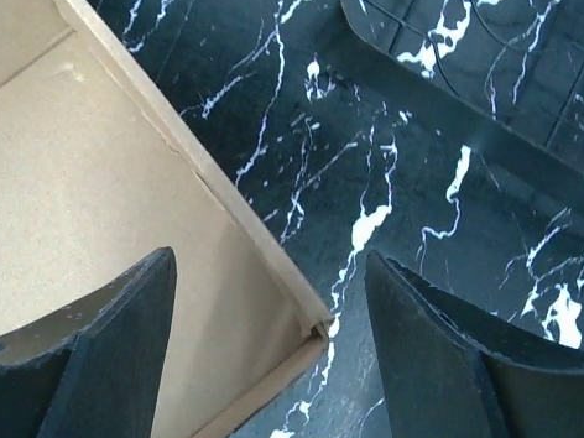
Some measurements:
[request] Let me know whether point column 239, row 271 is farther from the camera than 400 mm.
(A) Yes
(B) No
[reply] B
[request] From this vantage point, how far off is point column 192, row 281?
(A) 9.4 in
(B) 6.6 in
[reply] A
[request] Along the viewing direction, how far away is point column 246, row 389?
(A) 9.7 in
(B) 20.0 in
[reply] A
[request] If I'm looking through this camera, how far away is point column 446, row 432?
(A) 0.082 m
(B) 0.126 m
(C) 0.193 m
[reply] A
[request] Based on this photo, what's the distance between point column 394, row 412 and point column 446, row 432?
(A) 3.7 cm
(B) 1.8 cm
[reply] A
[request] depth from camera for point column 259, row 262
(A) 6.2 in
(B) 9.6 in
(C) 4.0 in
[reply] B
